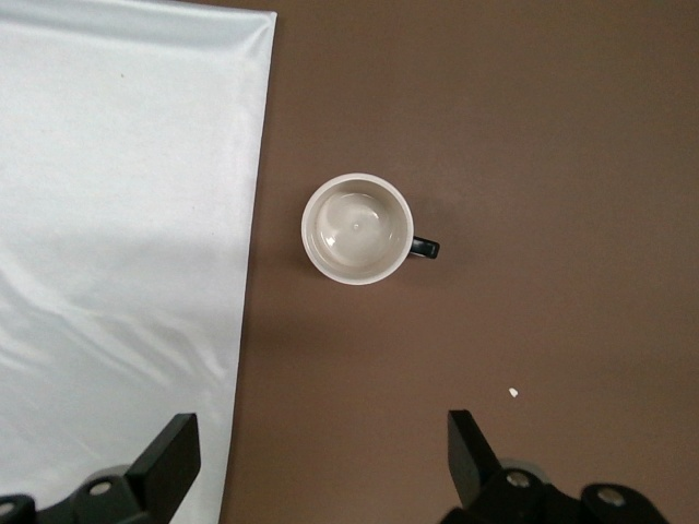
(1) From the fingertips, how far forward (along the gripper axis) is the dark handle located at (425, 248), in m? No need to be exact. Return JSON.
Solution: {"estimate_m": 0.22}
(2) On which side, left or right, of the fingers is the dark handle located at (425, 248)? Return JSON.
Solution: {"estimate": "right"}
